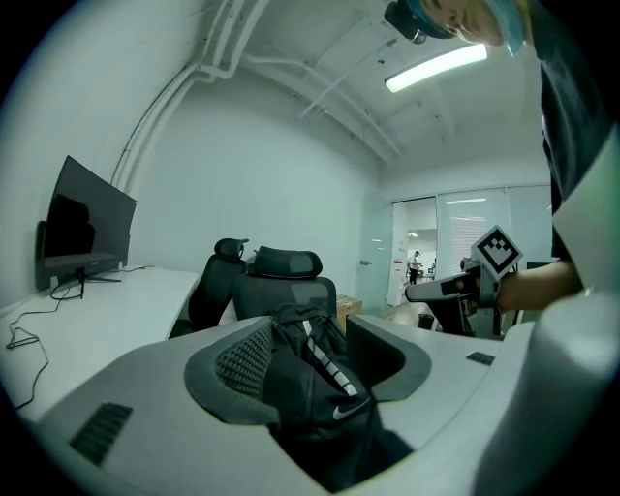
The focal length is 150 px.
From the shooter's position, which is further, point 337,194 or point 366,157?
point 366,157

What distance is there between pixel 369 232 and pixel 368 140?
1978 millimetres

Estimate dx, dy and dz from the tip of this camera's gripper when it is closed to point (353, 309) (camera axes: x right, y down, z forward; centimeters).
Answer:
(63.5, 92.7, 200.5)

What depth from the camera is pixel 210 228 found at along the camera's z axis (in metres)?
1.30

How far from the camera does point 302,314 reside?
622 mm

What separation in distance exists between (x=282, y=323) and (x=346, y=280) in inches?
85.14

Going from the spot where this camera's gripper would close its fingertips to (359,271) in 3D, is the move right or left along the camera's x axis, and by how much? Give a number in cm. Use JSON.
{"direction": "right", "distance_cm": 93.1}

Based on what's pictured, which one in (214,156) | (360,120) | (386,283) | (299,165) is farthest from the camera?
(386,283)

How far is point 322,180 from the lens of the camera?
2221mm

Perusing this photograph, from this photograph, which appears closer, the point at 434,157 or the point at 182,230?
the point at 182,230

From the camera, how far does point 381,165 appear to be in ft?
11.38

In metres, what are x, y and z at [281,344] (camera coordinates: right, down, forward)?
(-0.110, 0.361, 0.474)

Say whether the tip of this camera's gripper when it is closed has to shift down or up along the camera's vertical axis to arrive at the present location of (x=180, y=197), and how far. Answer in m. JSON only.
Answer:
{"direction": "up", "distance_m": 0.523}

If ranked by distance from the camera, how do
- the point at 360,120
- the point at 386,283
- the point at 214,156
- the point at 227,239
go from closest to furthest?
the point at 227,239
the point at 214,156
the point at 360,120
the point at 386,283

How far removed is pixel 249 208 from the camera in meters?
1.55

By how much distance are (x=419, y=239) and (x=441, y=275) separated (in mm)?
1236

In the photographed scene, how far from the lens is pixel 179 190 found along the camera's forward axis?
107.5cm

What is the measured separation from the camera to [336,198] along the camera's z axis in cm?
240.7

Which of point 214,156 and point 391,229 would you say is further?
point 391,229

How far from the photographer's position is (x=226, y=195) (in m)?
1.38

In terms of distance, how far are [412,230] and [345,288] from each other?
2129 millimetres

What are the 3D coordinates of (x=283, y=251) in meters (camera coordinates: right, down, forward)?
(-0.158, 0.029, 0.813)

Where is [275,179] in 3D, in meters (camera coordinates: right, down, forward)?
(-0.454, -0.845, 1.738)

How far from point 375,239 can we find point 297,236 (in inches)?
71.25

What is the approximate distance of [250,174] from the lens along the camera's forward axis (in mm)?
1534

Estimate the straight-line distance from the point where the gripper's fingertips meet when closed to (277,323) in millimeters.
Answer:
521

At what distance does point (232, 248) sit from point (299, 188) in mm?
1361
